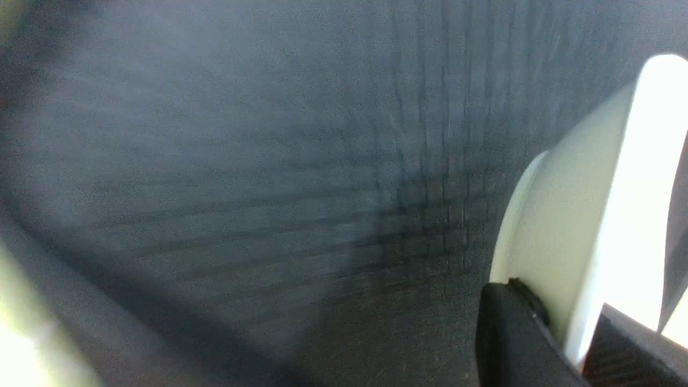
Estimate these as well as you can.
<question>Depth check: is the spot at (448, 239) in front of the spot at (249, 153) from the camera's point of view? (Y/N)</question>
<answer>N</answer>
<question>Depth check: is the spot at (432, 309) in front of the spot at (199, 298) from the camera's point of view? (Y/N)</question>
<answer>N</answer>
<question>Depth check: is the spot at (545, 127) in front of the spot at (338, 282) from the camera's point of view? (Y/N)</question>
<answer>N</answer>
<question>Report the depth value at the spot at (461, 284). Use a full sentence.</question>
<answer>The spot at (461, 284) has a depth from the camera of 0.208 meters.</answer>
<question>In three-dimensional space, how far apart are the spot at (545, 127) and the spot at (432, 309)? Use a full sentence.</question>
<answer>The vector from the spot at (545, 127) to the spot at (432, 309) has a length of 0.093 meters.</answer>
<question>How far apart, point to point, are the spot at (461, 284) and the spot at (199, 298)? Use a full sentence.</question>
<answer>The Euclidean distance from the spot at (461, 284) to the spot at (199, 298) measures 0.109 meters.</answer>
<question>Determine the distance from the spot at (249, 153) to the spot at (338, 282). Use a full sentence.</question>
<answer>The straight-line distance between the spot at (249, 153) and the spot at (338, 282) is 0.060 meters.</answer>
